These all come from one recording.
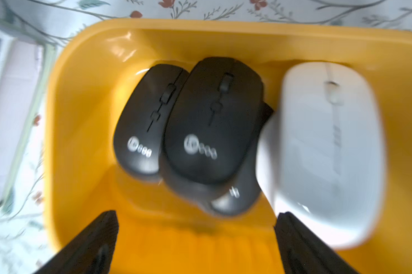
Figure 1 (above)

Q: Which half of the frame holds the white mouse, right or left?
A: Right.
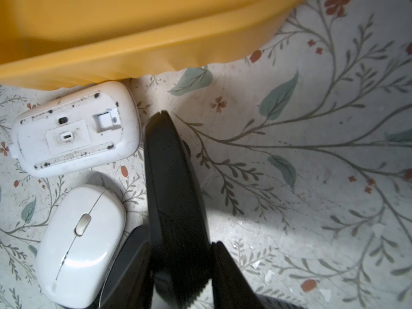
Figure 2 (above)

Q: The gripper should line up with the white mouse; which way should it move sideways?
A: Left.
